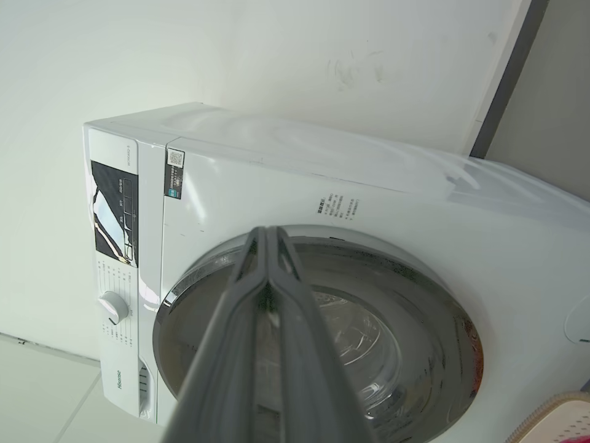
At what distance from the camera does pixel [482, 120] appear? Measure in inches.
35.7 inches

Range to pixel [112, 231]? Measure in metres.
0.434 metres

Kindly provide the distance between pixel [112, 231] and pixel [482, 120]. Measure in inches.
38.6 inches

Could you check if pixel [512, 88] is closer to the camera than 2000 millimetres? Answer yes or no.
Yes

